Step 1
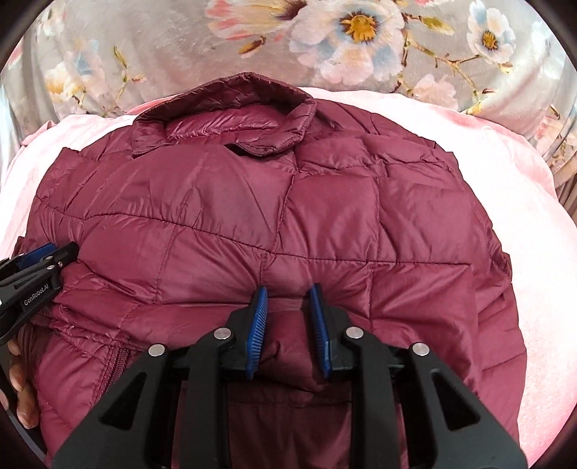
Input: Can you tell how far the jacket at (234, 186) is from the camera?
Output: roughly 15.2 centimetres
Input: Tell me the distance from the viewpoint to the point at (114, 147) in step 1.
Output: roughly 23.5 centimetres
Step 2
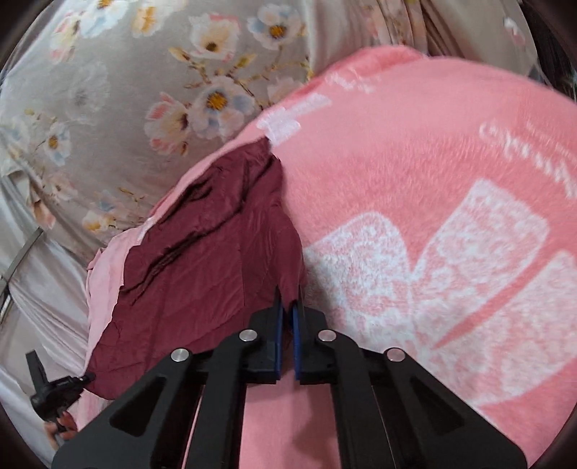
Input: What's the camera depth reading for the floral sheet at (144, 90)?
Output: roughly 47.2 centimetres
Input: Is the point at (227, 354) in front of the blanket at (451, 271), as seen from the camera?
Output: yes
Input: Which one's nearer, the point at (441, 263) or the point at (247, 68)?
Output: the point at (441, 263)
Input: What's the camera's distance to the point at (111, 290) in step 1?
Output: roughly 11.7 centimetres
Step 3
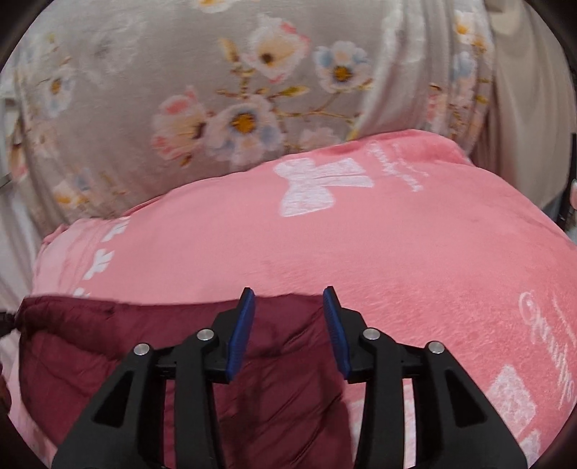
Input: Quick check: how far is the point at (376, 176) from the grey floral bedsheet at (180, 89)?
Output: roughly 54.0 centimetres
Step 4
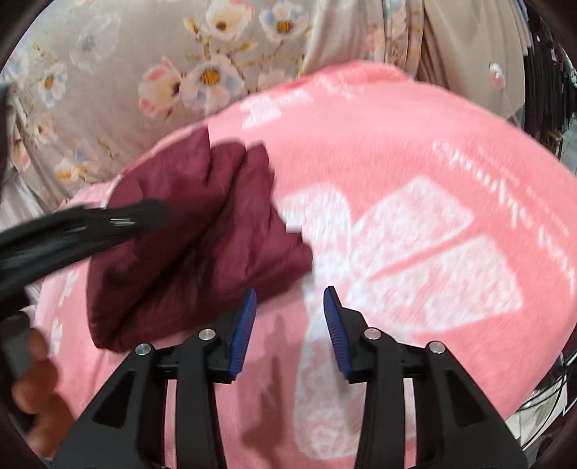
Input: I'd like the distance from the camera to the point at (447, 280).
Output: roughly 15.2 centimetres
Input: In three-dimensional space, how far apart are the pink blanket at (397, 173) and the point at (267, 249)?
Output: roughly 19.5 centimetres
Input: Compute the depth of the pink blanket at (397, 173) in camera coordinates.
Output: roughly 25.5 centimetres
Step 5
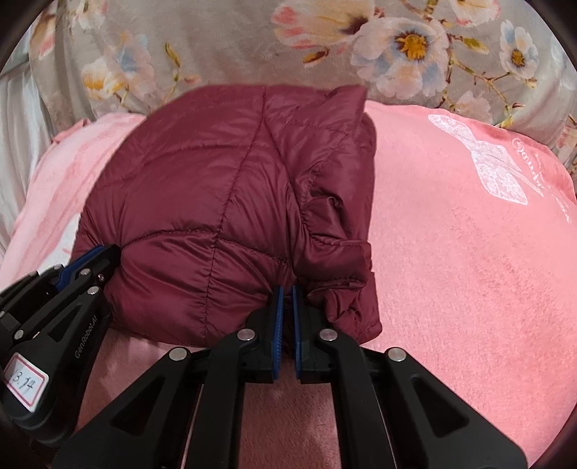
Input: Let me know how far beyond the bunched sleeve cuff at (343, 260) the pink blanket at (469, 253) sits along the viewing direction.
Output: roughly 4.7 centimetres
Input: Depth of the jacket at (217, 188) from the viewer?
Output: roughly 11.5 centimetres
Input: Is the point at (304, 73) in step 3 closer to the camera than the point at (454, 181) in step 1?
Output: no
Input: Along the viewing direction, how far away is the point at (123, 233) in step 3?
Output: roughly 53.3 centimetres
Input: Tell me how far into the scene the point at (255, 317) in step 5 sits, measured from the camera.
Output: roughly 9.1 centimetres
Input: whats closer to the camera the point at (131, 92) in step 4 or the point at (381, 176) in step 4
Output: the point at (381, 176) in step 4
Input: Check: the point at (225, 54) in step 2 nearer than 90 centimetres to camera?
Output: yes
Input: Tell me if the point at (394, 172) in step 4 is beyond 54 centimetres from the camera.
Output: no
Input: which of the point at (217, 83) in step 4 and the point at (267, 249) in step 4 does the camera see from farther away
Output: the point at (217, 83) in step 4
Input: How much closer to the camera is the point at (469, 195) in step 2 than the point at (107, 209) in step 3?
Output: 48.6 centimetres
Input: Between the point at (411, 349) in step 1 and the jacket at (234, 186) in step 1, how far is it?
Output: roughly 14.3 centimetres
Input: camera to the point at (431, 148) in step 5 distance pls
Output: roughly 25.1 centimetres
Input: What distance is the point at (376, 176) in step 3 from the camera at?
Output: roughly 50.5 centimetres
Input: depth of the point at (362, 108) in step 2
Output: roughly 35.2 centimetres
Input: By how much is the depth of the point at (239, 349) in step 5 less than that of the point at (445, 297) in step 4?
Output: 7.7 centimetres
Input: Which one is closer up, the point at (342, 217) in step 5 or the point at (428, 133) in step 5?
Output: the point at (342, 217) in step 5
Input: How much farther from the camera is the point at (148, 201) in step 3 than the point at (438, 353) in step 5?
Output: 54.1 centimetres
